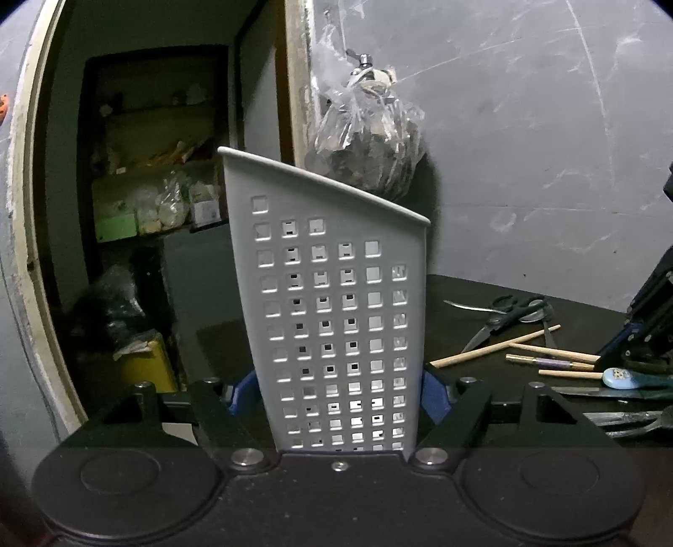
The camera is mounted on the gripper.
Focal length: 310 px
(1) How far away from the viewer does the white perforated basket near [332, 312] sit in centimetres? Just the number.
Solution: 10.2
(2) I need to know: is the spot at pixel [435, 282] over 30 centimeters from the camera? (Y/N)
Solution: Y
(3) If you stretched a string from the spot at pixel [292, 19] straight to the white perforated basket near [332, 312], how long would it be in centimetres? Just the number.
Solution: 92.6
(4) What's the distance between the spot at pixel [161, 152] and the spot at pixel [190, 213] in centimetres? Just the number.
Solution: 41.8
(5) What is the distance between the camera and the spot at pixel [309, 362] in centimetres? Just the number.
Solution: 10.8
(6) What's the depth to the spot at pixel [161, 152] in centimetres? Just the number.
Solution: 149.1
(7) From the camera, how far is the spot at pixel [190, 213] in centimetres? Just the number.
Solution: 165.7
